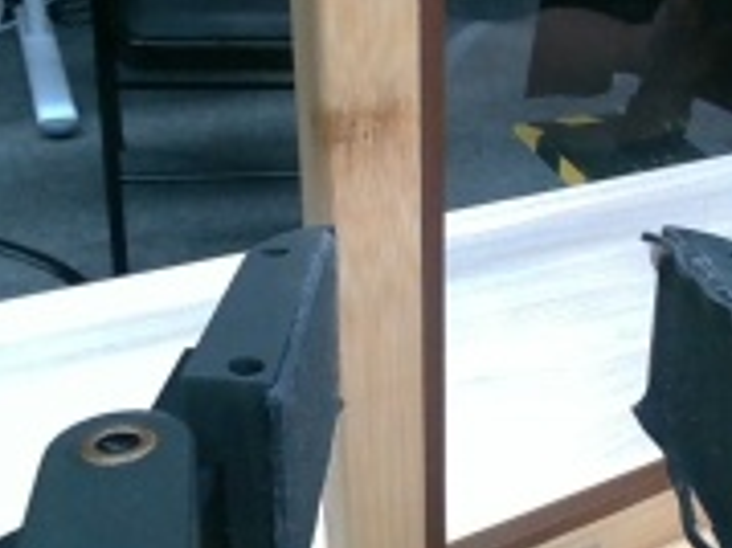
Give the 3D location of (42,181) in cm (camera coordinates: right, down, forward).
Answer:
(-53.0, -15.2, 149.9)

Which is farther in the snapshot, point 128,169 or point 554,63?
point 128,169

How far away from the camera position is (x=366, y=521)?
0.18 metres

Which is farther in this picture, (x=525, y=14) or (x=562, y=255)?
(x=562, y=255)

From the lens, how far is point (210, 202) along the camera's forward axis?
151.4cm

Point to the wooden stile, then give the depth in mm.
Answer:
(357, 75), 149 mm

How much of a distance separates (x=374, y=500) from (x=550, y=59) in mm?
95

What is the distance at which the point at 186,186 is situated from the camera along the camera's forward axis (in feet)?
5.07

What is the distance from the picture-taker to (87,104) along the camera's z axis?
1.69 meters

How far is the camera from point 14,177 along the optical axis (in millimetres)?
1497

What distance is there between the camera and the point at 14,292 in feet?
4.23

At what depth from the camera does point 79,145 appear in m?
1.59

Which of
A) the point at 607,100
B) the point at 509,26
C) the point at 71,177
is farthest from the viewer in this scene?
the point at 71,177

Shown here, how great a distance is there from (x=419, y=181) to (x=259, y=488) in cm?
9.6

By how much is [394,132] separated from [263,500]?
9.3cm

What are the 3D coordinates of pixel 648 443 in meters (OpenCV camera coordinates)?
(0.074, 0.044, 0.228)

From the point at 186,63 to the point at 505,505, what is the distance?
98.6 cm

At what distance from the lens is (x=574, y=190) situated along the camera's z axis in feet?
0.62
